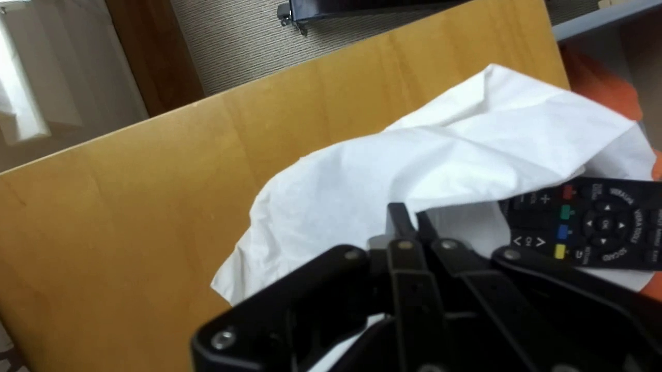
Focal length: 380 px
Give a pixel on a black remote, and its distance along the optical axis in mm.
<594, 225>, 189mm
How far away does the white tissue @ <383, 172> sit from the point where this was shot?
Around 170mm.
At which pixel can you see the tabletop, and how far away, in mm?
<129, 221>, 207mm
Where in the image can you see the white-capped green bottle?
I can't see the white-capped green bottle here.
